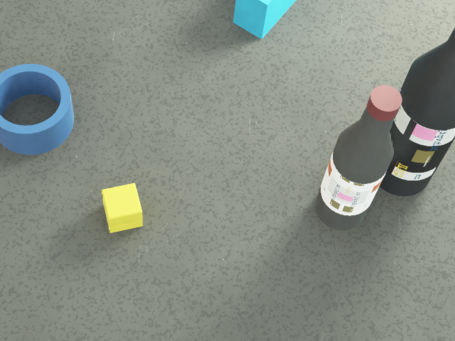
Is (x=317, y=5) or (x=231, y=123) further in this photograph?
(x=317, y=5)

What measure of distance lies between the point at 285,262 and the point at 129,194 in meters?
0.192

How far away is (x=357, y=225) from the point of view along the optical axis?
3.242ft

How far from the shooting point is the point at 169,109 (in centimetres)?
104.9

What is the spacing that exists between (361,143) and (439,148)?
0.399ft

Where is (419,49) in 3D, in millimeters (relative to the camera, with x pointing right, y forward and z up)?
(254, 1123, 161)

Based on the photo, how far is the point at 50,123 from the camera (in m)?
0.971

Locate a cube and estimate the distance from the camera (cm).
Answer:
(122, 207), 93.7 cm

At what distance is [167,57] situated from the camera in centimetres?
108.7

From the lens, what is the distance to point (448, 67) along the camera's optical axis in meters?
0.824

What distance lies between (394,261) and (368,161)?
17.0cm

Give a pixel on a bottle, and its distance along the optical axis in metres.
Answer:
(359, 163), 0.858 metres

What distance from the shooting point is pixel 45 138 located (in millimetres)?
982

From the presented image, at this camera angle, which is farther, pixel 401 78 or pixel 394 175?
pixel 401 78

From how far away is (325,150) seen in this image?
103.6 cm

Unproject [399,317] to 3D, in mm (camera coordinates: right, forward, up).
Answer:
(191, 938, -163)

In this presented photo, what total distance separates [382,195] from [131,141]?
0.309 m

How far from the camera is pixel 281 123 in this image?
1051mm

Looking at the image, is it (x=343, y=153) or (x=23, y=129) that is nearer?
(x=343, y=153)
